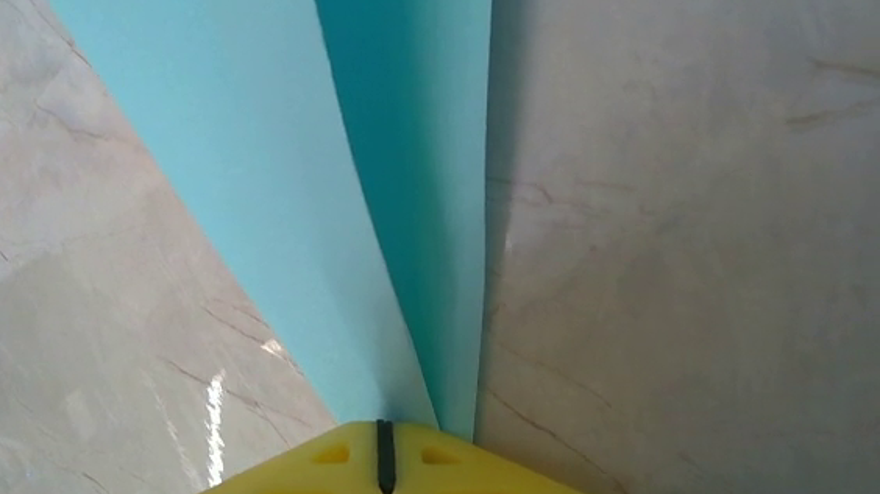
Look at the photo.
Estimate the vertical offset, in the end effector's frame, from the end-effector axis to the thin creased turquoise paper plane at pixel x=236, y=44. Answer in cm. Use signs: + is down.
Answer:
-5.8
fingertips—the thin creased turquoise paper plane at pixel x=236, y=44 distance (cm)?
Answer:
6.5
